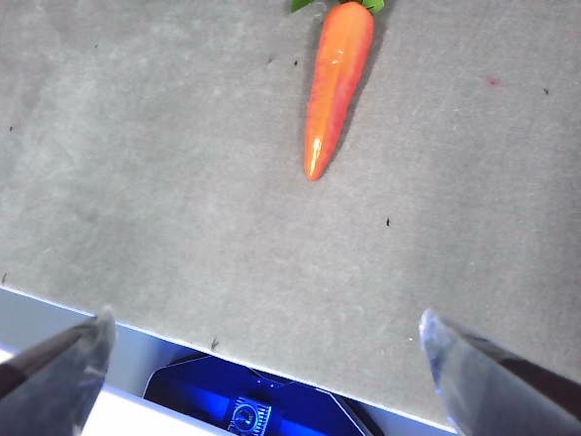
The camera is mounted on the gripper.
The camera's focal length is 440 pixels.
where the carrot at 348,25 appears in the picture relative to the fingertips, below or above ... above
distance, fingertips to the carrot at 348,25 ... 28.7 cm
